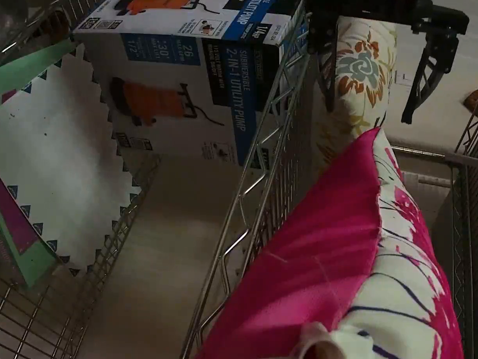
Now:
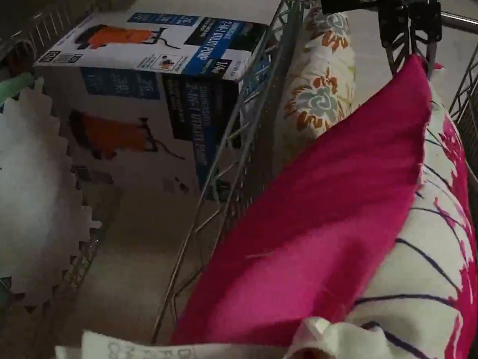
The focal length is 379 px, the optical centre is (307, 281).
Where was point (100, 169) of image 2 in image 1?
[139, 135]
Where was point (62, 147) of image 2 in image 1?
[103, 113]
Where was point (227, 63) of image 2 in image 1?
[267, 27]
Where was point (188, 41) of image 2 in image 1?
[227, 5]
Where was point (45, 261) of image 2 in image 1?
[89, 225]
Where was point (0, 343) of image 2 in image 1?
[44, 305]
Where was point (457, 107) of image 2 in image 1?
out of view
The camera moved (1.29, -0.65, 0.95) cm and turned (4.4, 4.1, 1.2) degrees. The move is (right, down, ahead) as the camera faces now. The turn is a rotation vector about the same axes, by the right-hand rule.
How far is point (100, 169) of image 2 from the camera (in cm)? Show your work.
Match in image 1: (139, 135)
Lens distortion: too large to triangulate
Depth ~ 64.7 cm
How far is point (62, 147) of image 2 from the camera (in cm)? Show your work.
Match in image 1: (103, 113)
Lens distortion: too large to triangulate
Depth ~ 55.3 cm
